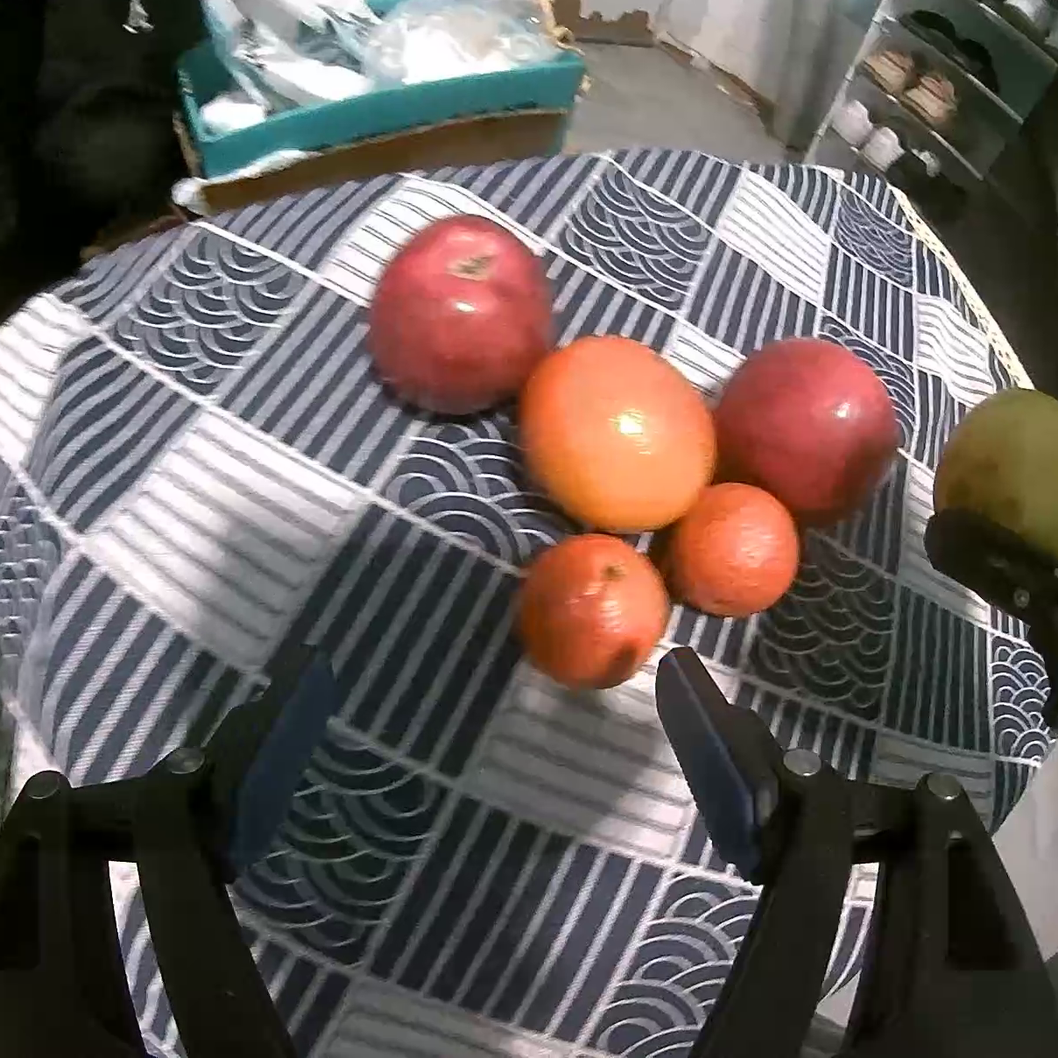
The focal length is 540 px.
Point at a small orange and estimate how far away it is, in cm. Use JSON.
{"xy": [614, 427], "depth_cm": 15.0}
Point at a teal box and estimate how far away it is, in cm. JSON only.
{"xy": [550, 83], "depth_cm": 37.1}
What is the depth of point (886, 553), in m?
0.202
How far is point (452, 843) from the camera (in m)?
0.143
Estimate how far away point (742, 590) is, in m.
0.156
